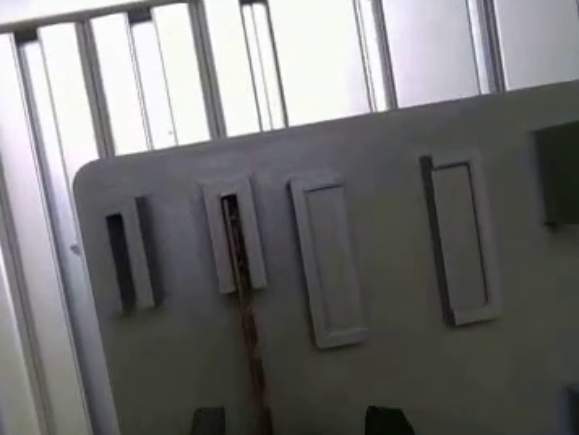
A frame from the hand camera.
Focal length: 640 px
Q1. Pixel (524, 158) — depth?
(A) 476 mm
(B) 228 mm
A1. B

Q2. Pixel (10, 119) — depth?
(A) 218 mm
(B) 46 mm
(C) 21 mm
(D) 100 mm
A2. A

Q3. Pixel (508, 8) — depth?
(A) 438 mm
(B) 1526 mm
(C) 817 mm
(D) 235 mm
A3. D

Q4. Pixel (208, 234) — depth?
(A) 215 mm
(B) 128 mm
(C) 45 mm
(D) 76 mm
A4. A

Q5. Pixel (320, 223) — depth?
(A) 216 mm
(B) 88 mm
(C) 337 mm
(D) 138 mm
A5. A

